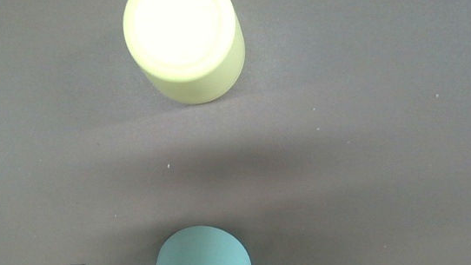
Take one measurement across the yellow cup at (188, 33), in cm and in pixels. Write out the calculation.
Actual size ≈ 5.6 cm
Edges: (132, 56), (236, 14)
Size in pixels = √((236 - 132)² + (56 - 14)²) = 112 px
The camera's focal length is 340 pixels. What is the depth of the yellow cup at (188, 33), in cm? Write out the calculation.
Distance from the camera = focal length · actual size / size in pixels = 340 · 5.6 / 112 = 17.0 cm
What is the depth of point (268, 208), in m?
0.258
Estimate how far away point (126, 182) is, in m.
0.260
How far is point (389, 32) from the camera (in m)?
0.239
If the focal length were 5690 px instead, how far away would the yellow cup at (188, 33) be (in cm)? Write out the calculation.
Distance from the camera = focal length · actual size / size in pixels = 5690 · 5.6 / 112 = 284.5 cm
